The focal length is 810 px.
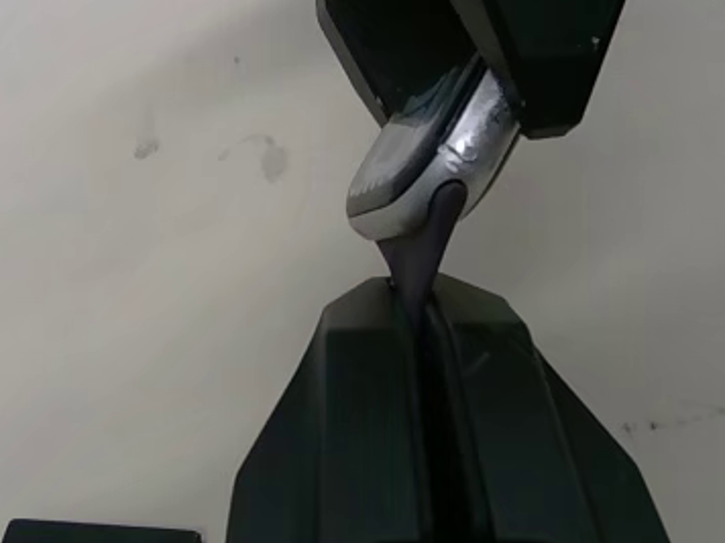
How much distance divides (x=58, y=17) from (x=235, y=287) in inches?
8.01

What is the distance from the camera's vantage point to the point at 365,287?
8.8 cm

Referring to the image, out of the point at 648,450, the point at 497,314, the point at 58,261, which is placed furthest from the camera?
the point at 58,261

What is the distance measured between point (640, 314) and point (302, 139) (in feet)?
0.364

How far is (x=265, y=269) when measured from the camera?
0.207 m

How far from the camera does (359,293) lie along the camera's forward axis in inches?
3.41

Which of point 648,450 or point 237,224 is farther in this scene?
point 237,224

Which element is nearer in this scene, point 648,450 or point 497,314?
point 497,314

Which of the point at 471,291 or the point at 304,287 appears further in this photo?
the point at 304,287

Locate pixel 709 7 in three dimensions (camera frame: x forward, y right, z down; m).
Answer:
(0.195, 0.086, -0.066)

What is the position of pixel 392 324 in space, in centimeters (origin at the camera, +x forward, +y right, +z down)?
(7.8, 0.3, 0.5)

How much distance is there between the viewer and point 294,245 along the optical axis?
0.680 ft

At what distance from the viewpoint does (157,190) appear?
0.800 ft

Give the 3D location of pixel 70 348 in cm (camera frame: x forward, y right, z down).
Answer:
(22.1, -8.1, 2.1)

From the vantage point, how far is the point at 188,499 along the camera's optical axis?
0.180m

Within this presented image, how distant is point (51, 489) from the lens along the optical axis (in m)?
0.197

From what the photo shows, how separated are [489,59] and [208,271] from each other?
0.478 ft

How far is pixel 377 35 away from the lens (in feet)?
0.408

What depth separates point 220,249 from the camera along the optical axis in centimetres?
21.8

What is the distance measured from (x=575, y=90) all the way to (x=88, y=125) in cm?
23.5

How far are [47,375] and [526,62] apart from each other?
0.181 meters

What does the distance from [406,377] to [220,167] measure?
0.177 m

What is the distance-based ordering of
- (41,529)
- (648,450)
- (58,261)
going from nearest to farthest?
(648,450), (41,529), (58,261)
